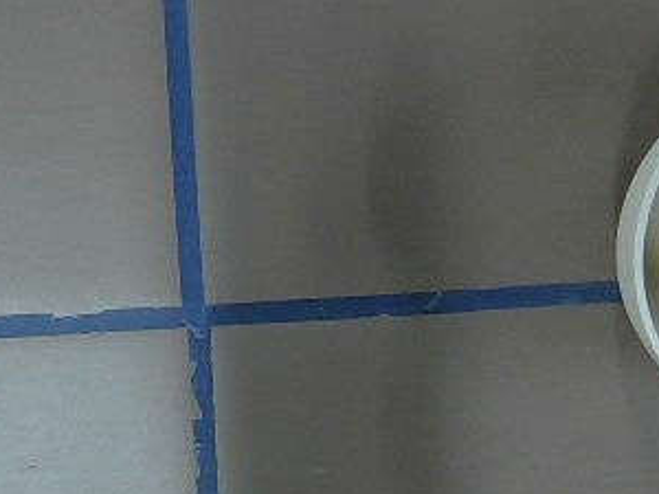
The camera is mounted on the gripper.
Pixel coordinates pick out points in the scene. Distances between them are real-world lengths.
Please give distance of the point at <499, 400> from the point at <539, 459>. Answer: 3.4cm
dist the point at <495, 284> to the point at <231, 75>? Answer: 14.6cm
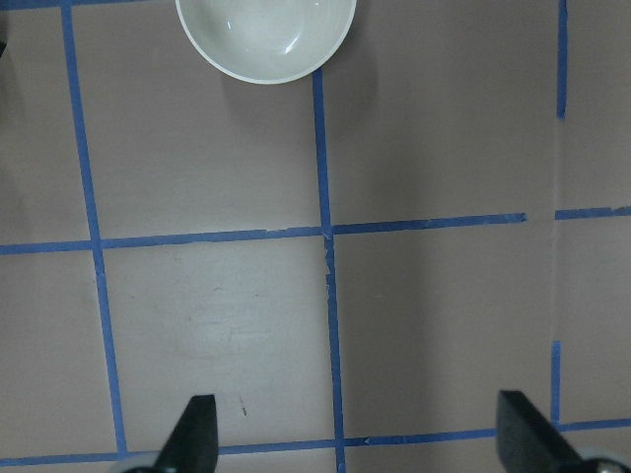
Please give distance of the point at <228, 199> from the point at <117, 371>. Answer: 22.3cm
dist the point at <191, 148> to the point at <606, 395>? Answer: 52.2cm
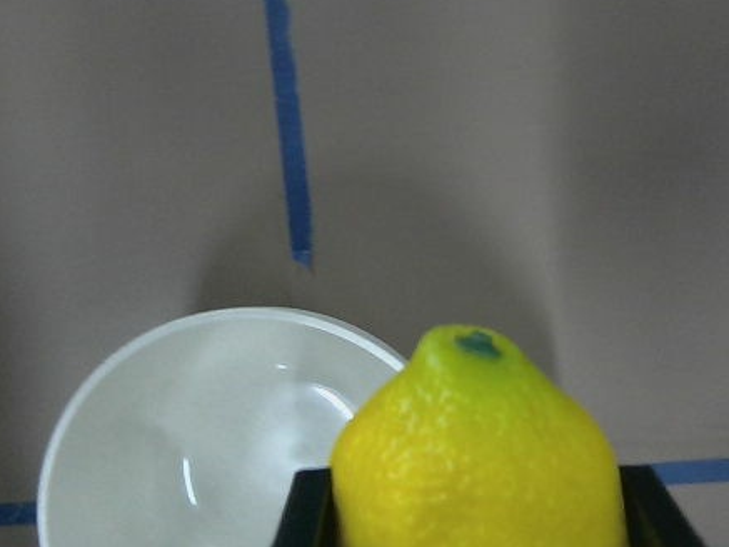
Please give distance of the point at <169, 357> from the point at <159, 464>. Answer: 5.6cm
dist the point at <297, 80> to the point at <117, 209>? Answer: 9.2cm
